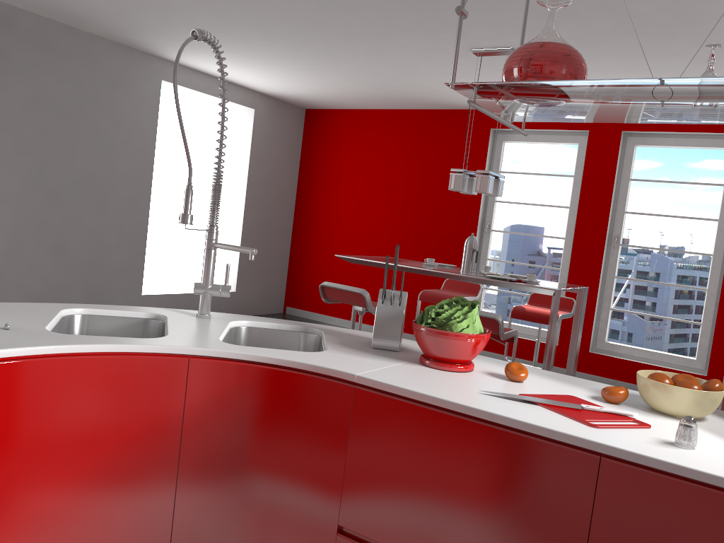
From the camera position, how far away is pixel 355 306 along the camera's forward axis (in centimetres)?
417

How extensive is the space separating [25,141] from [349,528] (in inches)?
185

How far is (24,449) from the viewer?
1.49 metres

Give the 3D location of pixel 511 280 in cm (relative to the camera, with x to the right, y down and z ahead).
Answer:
(99, 6, 416)

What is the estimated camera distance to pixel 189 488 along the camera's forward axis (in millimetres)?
1698

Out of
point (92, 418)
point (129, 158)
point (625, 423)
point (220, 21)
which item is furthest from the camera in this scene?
point (129, 158)

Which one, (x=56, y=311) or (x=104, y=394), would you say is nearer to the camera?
(x=104, y=394)

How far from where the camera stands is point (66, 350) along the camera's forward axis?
1.53 meters

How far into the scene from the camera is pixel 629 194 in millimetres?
5922

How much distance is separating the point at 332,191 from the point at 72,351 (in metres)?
6.23

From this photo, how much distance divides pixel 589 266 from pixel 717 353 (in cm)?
131

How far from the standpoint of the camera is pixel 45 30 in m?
5.06

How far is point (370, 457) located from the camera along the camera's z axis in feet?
5.12

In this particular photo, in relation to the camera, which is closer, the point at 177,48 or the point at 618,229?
the point at 177,48

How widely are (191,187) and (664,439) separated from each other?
1.50 metres

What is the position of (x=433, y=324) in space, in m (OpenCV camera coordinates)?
(0.20, 0.15, 1.75)

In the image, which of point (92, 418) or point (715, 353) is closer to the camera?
point (92, 418)

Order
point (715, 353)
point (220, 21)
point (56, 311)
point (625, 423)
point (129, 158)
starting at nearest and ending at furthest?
point (625, 423) → point (56, 311) → point (220, 21) → point (715, 353) → point (129, 158)

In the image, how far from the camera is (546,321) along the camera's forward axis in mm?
4913

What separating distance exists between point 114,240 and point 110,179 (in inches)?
21.9

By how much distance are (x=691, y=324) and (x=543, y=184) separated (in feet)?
6.25

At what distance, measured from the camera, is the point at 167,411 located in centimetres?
167

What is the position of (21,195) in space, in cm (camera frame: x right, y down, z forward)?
(-276, -62, 508)
